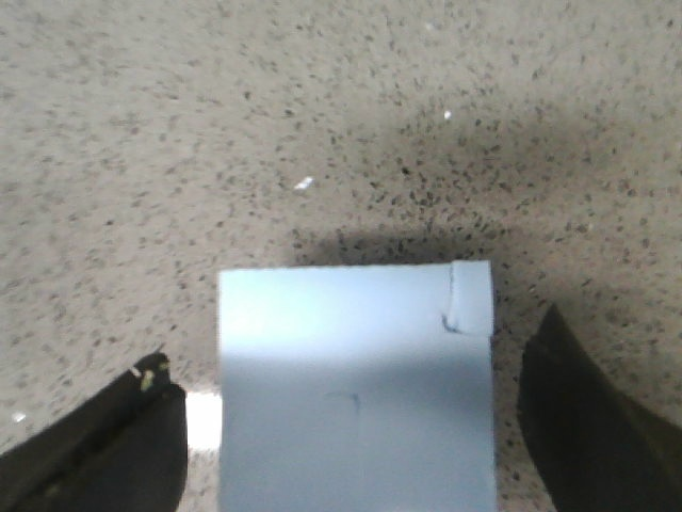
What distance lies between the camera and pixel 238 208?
0.592 ft

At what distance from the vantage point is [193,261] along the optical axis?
18.0 cm

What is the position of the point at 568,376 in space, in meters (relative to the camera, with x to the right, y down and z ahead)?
(0.042, 0.024, 0.095)

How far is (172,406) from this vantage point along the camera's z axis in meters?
0.109

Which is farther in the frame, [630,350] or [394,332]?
[630,350]

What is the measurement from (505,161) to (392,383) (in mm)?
93

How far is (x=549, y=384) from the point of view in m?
0.100

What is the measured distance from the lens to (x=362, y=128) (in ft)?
0.584

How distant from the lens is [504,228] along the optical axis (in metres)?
0.169

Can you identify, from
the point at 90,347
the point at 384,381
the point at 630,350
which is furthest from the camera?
the point at 90,347

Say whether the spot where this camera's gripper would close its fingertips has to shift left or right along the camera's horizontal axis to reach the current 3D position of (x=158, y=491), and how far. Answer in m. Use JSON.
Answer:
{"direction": "left", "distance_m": 0.038}

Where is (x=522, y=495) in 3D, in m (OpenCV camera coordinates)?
(0.056, 0.076, 0.160)

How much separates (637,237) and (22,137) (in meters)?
0.213

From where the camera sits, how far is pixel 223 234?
0.591 feet

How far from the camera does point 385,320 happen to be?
4.40 inches

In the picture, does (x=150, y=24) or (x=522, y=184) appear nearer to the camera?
(x=522, y=184)

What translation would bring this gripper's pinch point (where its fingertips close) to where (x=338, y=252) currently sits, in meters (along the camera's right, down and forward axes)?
(-0.003, -0.029, 0.058)

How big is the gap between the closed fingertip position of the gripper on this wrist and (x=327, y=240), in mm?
68

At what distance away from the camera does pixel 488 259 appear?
0.168m

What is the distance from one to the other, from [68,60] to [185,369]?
0.120 m

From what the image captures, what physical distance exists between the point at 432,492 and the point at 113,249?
0.133m

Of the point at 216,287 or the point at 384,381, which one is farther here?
the point at 216,287

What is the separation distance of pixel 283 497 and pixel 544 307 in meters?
0.099

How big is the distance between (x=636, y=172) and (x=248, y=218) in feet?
0.413

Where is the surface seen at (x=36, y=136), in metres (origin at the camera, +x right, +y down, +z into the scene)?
(-0.109, -0.039, 0.192)

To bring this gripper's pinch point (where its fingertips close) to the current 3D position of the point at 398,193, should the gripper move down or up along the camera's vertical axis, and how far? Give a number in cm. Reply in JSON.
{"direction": "up", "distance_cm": 4.9}

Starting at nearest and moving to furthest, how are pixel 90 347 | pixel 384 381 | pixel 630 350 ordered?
pixel 384 381, pixel 630 350, pixel 90 347
